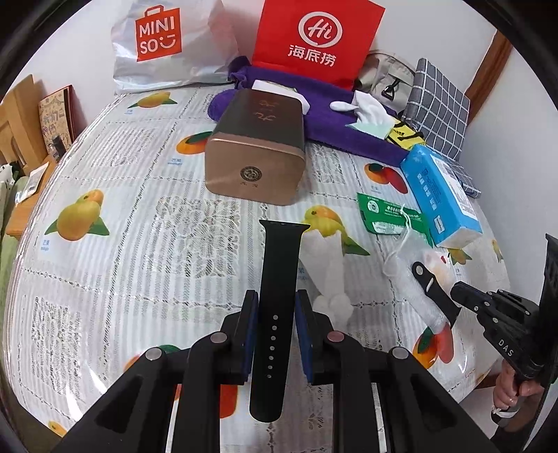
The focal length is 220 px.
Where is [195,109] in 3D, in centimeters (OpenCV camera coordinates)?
(-12.1, -20.1, 26.3)

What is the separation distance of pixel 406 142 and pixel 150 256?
1.313 feet

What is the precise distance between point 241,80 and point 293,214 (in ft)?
0.86

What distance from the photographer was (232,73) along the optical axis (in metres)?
0.28

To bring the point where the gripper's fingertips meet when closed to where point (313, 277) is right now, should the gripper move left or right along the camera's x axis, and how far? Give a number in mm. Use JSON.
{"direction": "right", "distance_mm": 30}

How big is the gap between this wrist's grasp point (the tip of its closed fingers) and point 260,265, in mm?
44

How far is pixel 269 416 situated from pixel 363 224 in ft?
0.66

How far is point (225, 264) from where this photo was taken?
0.534 ft

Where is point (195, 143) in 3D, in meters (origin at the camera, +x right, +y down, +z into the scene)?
(-0.096, -0.119, 0.225)

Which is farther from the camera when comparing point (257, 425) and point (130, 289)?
point (130, 289)

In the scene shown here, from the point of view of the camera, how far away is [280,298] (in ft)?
0.40

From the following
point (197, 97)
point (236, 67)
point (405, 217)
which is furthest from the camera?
point (236, 67)

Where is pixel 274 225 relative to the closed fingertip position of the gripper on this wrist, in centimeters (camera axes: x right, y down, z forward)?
(-0.1, -4.5, 0.6)

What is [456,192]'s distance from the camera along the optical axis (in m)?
0.22

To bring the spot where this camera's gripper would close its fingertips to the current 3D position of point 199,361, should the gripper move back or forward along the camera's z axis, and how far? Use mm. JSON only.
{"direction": "back", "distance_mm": 66}

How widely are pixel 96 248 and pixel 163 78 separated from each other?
0.33 metres

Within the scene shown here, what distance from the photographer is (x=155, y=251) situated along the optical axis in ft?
0.50

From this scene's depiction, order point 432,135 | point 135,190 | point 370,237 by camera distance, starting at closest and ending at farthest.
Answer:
point 135,190, point 370,237, point 432,135

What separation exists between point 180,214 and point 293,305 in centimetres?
12.5

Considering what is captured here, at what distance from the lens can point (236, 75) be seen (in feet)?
0.90

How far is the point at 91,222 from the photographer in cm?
14.8

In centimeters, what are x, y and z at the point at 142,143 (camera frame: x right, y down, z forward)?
(-16.6, -12.3, 21.0)

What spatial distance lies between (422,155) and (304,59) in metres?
0.29

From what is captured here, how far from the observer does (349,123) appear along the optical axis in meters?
0.33

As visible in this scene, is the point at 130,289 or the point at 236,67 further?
the point at 236,67

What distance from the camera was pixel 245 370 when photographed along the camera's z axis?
0.07m

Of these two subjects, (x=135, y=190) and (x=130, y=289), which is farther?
(x=135, y=190)
